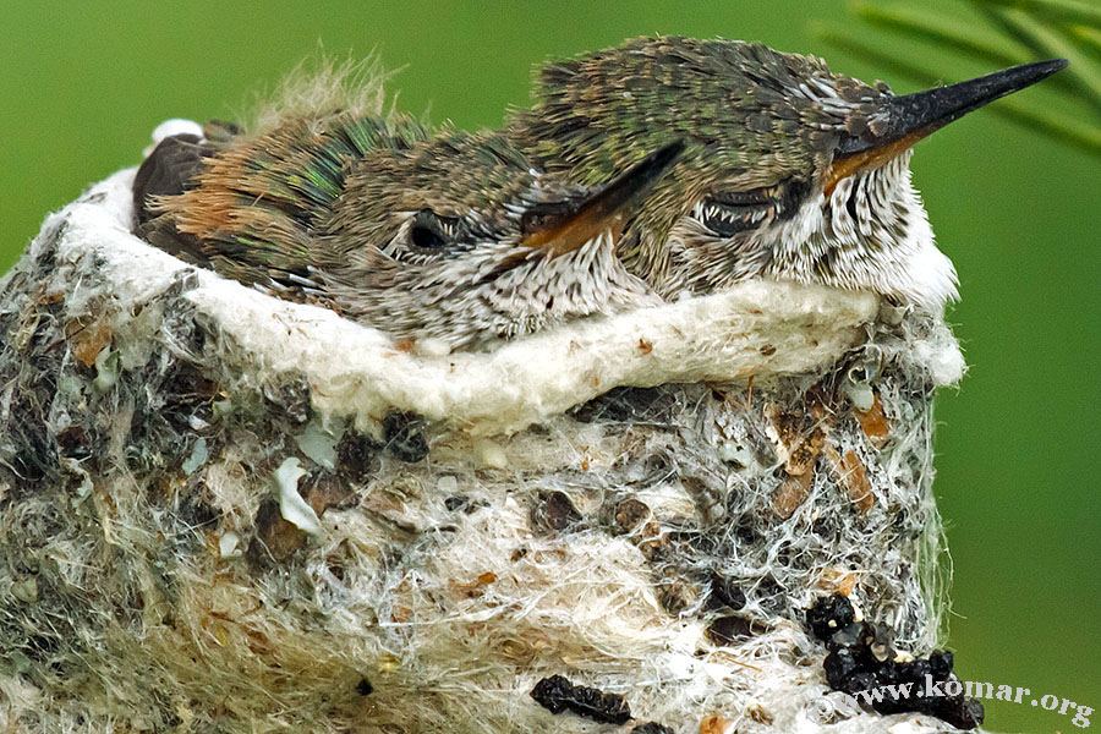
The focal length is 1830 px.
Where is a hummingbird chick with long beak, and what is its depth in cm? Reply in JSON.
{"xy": [757, 160], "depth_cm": 8.3}
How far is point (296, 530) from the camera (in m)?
0.08
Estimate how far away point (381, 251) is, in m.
0.08
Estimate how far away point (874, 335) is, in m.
0.09
